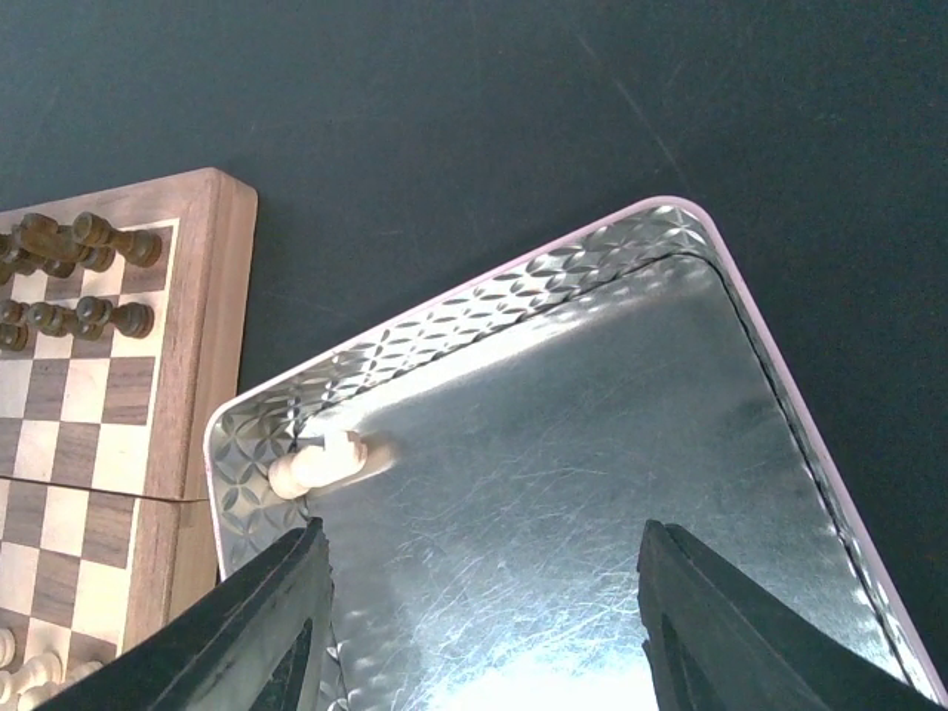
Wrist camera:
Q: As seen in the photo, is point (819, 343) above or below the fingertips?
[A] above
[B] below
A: A
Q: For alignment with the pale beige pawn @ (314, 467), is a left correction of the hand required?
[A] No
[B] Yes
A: B
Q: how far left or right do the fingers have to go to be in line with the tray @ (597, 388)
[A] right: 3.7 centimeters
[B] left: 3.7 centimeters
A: A
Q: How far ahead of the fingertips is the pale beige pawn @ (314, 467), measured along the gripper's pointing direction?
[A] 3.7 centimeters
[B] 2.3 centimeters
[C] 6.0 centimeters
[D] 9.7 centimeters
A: D
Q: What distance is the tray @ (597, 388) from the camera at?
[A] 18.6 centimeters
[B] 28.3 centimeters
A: A
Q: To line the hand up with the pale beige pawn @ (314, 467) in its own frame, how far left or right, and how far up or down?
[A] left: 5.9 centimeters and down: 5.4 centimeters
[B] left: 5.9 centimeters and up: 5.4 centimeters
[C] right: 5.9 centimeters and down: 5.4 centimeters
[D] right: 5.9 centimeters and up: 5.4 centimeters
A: A
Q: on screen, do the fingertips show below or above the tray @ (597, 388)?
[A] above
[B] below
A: B
